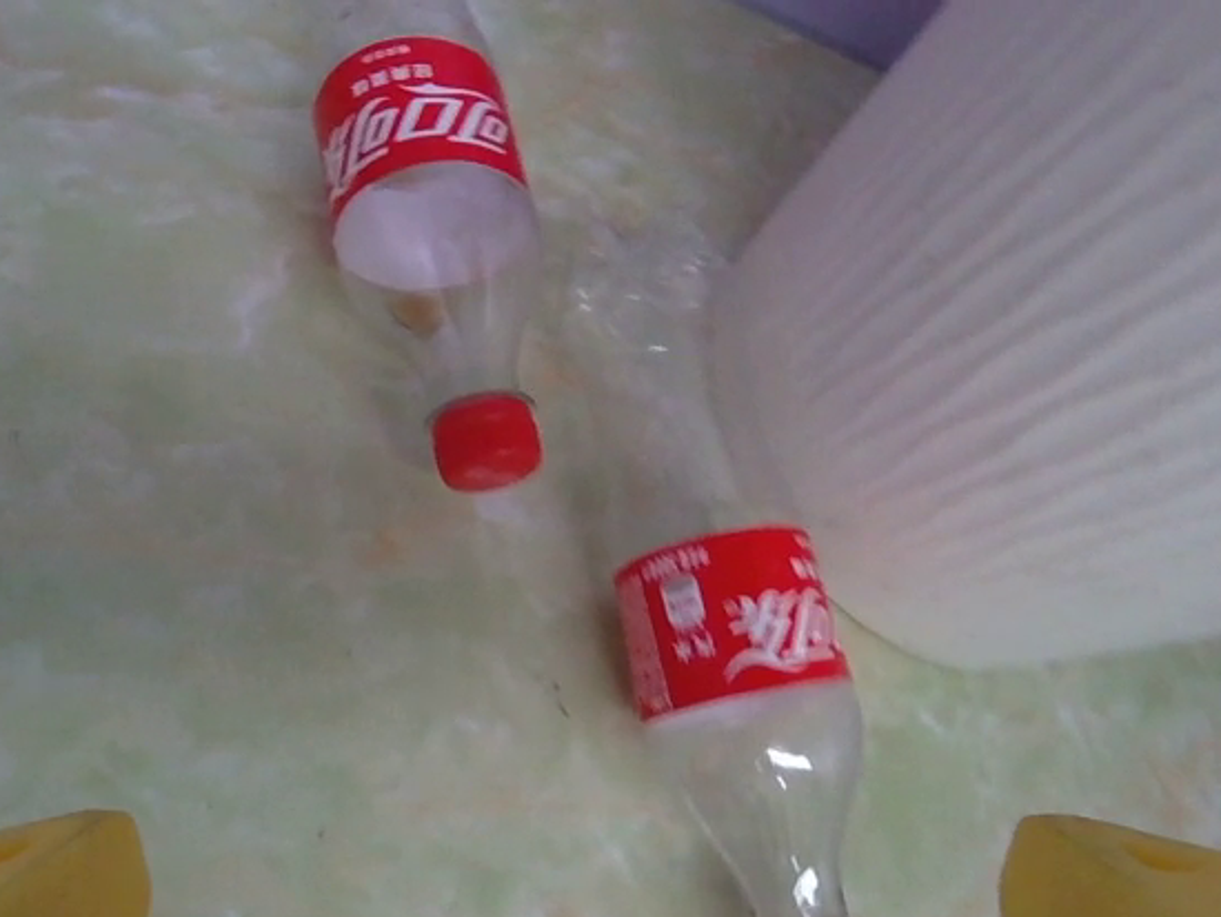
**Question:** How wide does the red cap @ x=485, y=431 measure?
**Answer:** About 2.9 cm.

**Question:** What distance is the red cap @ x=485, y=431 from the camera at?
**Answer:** About 23.7 cm.

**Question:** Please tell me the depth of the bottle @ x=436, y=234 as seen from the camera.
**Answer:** About 25.2 cm.

